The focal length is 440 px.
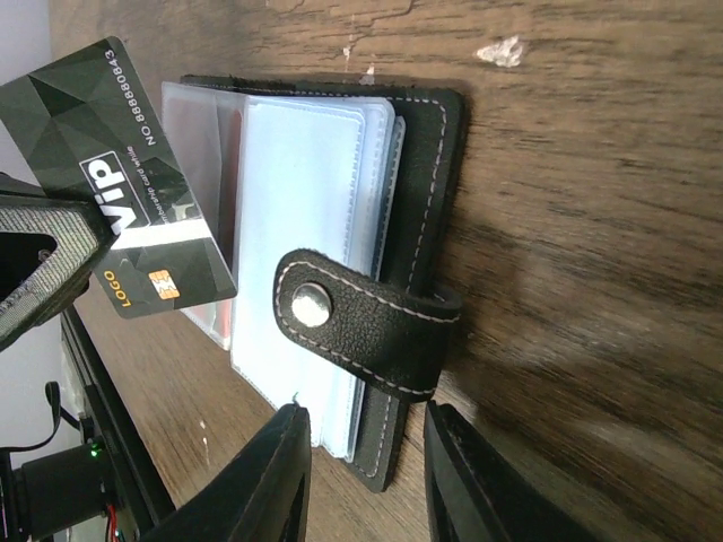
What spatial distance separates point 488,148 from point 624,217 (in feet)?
0.096

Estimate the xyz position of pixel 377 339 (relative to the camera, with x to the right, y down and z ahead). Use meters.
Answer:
(0.004, 0.014, 0.088)

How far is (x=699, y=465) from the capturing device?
0.067 m

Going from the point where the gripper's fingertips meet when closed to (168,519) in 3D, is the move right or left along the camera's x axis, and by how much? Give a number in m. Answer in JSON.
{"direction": "left", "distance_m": 0.025}

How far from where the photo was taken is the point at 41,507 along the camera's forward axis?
13.56 inches

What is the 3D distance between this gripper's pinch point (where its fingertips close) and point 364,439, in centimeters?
2.7

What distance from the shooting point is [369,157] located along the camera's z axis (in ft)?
0.325

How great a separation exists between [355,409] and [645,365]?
0.229ft

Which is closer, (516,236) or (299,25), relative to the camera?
(516,236)

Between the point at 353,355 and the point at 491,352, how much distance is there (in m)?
0.029

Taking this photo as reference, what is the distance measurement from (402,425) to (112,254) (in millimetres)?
115

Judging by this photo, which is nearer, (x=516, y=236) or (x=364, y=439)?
(x=516, y=236)

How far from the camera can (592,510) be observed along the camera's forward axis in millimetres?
80

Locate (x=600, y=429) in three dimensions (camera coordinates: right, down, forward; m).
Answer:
(0.043, 0.028, 0.078)

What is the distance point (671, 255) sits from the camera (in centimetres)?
6.7

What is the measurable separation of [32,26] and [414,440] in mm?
618

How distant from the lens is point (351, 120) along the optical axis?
102mm

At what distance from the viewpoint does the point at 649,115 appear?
68 millimetres

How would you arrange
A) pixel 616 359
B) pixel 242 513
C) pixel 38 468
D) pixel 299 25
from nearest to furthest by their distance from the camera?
pixel 242 513 < pixel 616 359 < pixel 299 25 < pixel 38 468

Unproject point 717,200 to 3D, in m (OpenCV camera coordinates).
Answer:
(0.051, -0.010, 0.062)

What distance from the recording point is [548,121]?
0.079 metres

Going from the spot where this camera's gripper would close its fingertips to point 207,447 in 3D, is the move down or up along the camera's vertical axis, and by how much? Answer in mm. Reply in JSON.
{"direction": "down", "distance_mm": 57}

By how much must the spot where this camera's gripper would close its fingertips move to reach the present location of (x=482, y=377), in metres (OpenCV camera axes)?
(0.025, -0.011, 0.000)

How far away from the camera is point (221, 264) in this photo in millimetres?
148

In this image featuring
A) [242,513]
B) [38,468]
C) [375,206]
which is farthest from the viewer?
[38,468]

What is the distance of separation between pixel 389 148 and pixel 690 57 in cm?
5.4

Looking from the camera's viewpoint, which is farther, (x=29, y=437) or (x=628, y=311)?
(x=29, y=437)
